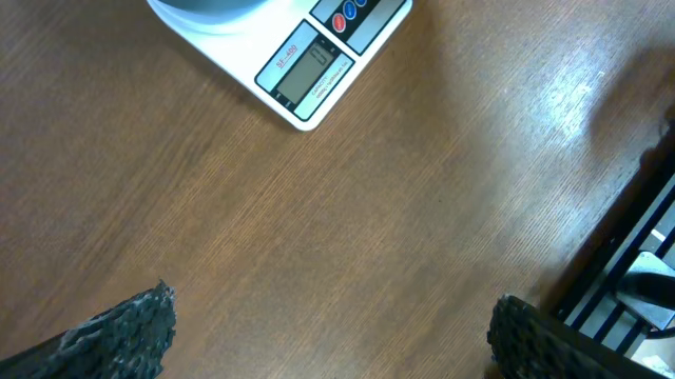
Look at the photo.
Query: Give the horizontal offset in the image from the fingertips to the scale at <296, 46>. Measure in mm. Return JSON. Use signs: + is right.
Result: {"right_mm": -34}
